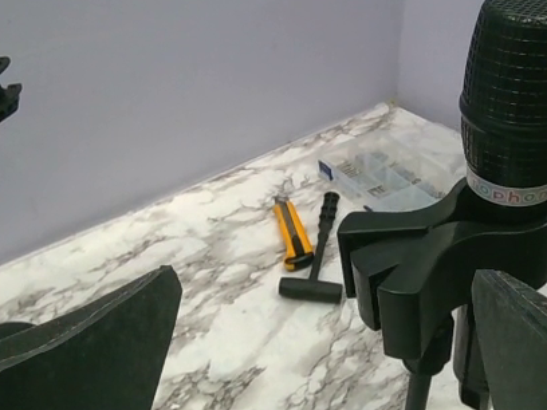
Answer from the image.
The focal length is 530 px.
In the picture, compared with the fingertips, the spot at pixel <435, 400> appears lower.
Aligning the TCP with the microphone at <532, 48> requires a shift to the right.
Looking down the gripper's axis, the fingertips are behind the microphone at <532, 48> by 0.061 meters.
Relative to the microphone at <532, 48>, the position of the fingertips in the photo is lower.
